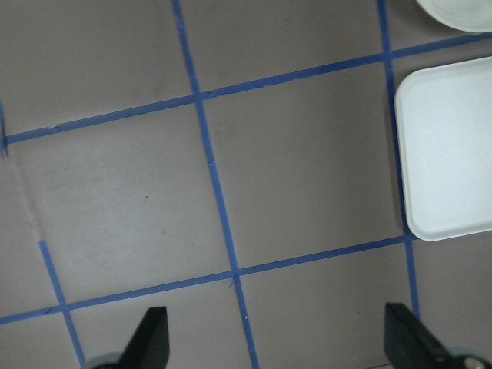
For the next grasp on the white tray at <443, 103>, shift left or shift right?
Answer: right
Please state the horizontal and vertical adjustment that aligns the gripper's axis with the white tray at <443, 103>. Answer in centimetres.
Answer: The gripper should go 23.4 cm right and 12.7 cm up.
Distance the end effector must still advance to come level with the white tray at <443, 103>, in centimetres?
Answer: 30.8 cm or so.
